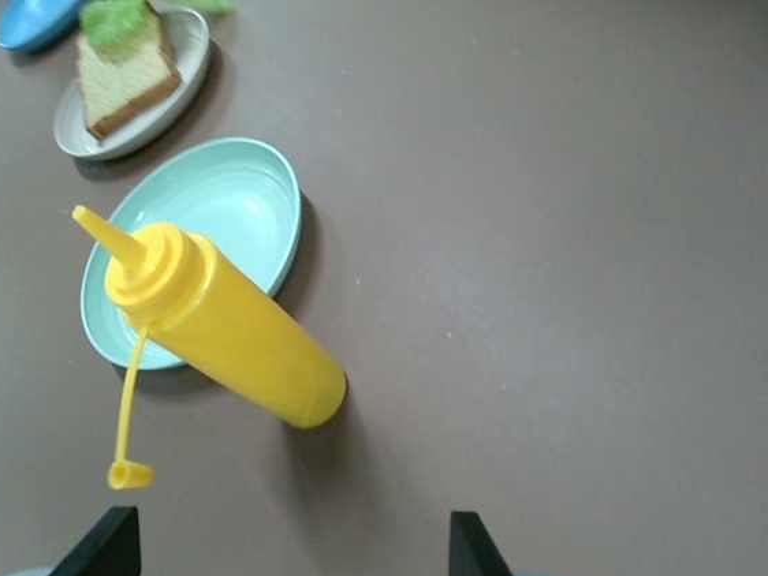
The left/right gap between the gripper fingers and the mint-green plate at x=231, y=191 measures 6.9 centimetres left.
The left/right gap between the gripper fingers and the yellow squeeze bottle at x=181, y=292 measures 4.5 centimetres left.
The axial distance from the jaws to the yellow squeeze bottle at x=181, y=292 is 4.1 centimetres.
